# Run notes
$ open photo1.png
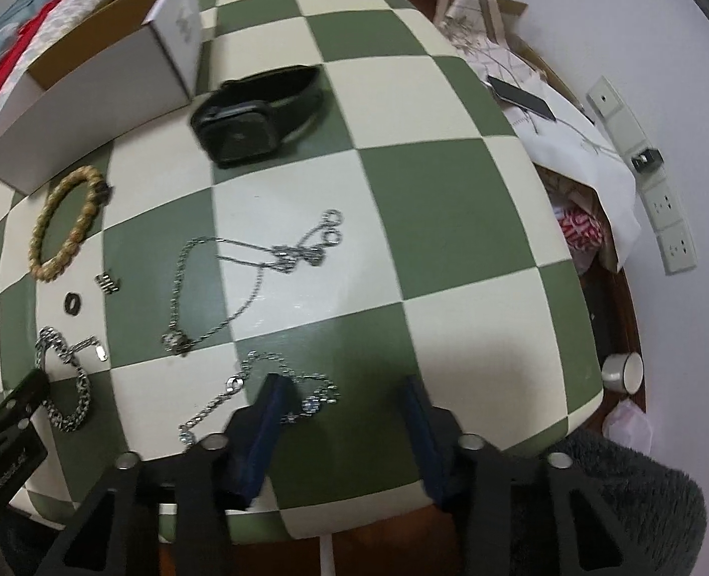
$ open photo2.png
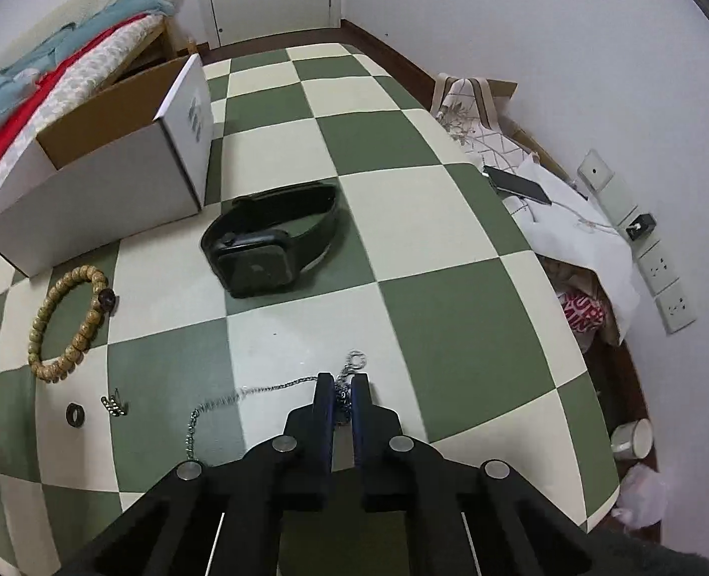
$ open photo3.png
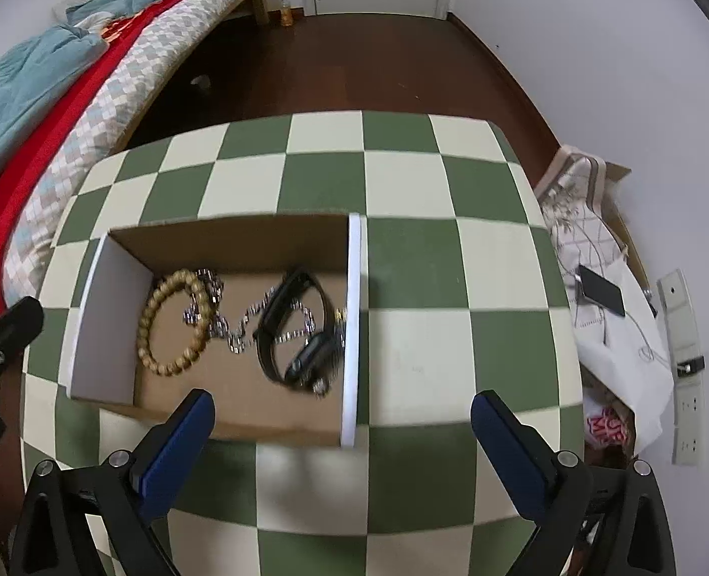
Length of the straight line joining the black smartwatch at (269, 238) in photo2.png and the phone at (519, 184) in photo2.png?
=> Best guess: 607 mm.
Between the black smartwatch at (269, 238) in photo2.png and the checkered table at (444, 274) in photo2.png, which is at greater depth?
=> The checkered table is further.
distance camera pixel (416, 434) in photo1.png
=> Approximately 91 mm.
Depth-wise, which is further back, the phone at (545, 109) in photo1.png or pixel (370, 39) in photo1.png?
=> The more distant is the phone at (545, 109) in photo1.png.
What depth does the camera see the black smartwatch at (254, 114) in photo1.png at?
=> The camera is 117 mm from the black smartwatch at (254, 114) in photo1.png.
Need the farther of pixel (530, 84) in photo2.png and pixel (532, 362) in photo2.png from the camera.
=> Pixel (530, 84) in photo2.png is farther.
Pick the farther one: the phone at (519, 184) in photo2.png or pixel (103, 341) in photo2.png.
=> The phone at (519, 184) in photo2.png, I'd say.
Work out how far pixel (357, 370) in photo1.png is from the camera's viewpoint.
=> Around 127 mm.
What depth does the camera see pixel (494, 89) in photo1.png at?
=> 454 mm, roughly.
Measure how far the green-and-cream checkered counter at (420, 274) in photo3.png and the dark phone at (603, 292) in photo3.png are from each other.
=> roughly 529 mm
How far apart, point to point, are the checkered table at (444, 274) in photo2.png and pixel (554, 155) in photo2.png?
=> The distance is about 758 mm.
